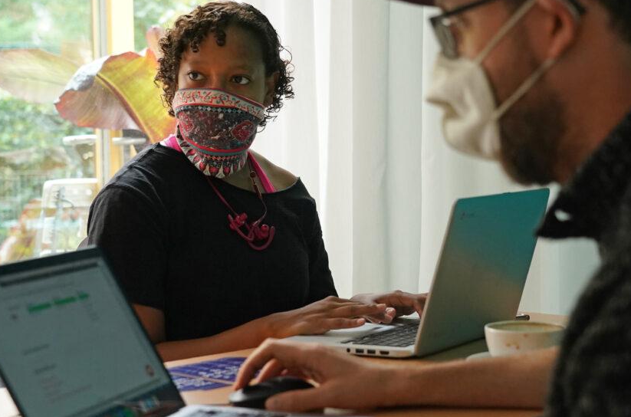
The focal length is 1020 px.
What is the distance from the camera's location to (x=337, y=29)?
265cm

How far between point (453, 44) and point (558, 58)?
0.16 m

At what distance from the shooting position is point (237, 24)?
2.12 m

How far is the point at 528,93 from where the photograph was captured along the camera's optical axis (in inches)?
39.7

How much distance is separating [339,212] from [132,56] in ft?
2.15

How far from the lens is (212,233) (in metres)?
2.01

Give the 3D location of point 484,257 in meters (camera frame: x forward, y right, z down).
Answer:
(1.69, 0.28, 0.08)

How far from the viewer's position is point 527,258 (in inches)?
72.9

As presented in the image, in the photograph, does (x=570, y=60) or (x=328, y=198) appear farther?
(x=328, y=198)

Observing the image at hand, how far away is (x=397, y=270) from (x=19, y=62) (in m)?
1.20

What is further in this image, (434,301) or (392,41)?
(392,41)

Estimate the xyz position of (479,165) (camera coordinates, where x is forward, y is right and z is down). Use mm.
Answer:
(2487, 401, -106)

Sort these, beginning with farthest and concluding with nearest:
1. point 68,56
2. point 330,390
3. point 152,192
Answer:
point 68,56, point 152,192, point 330,390

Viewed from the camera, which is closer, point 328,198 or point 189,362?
point 189,362

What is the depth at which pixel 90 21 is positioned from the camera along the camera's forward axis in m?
3.17

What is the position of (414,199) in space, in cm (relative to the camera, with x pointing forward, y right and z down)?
(258, 25, -2)

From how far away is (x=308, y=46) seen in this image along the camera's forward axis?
2.70 m

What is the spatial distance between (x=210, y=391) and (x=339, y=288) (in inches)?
48.7

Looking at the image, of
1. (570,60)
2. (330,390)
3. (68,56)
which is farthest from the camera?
(68,56)

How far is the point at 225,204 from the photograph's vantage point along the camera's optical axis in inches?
80.7

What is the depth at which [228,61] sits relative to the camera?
2065 millimetres

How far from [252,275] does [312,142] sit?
764mm

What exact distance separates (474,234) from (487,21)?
646 mm
